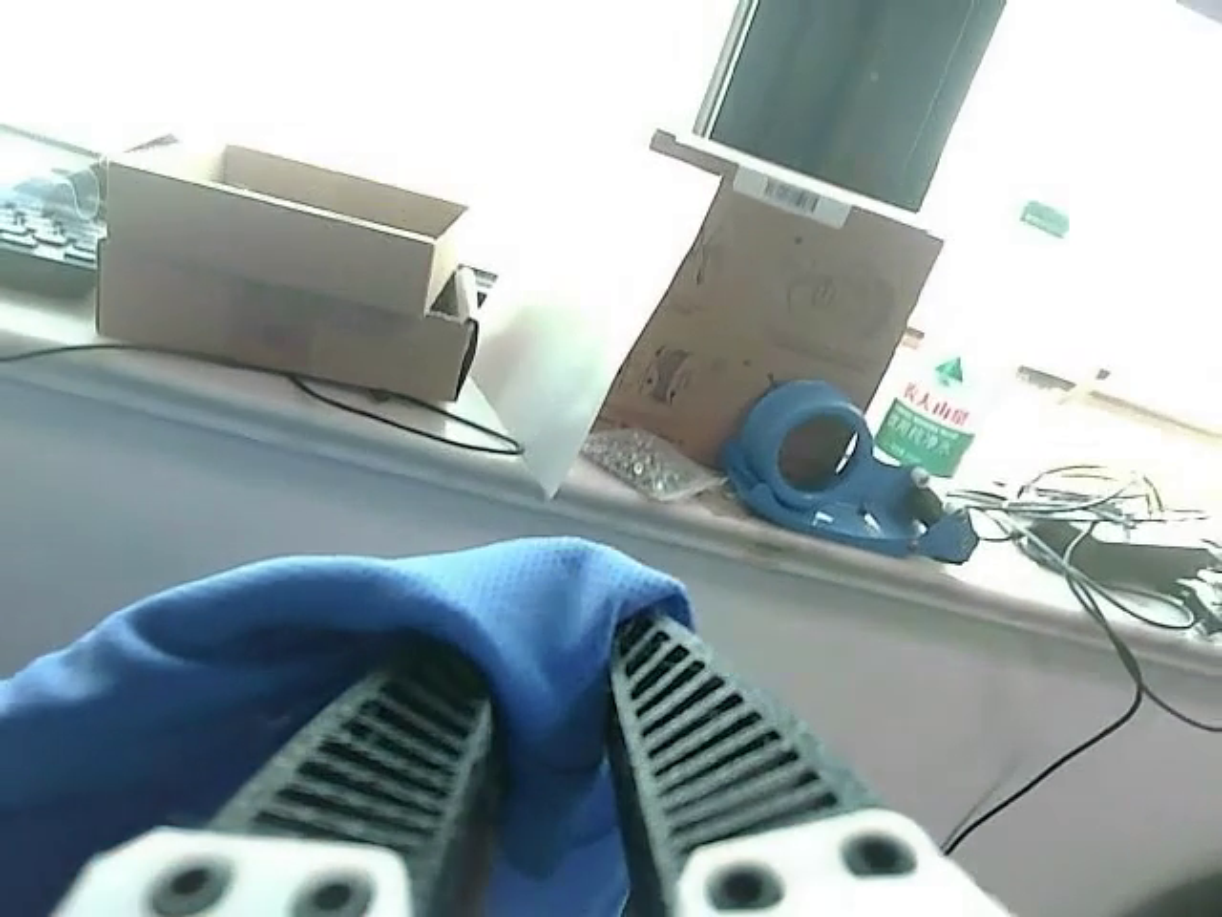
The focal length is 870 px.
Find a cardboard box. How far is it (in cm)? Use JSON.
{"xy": [289, 251], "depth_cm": 42.8}
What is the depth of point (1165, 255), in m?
0.940
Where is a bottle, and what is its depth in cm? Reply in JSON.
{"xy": [940, 426], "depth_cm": 63.6}
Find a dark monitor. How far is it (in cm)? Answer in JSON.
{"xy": [860, 86], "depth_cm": 74.3}
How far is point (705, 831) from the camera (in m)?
0.081
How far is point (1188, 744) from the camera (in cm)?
65.9
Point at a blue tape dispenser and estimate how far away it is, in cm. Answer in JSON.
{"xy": [841, 469], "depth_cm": 62.5}
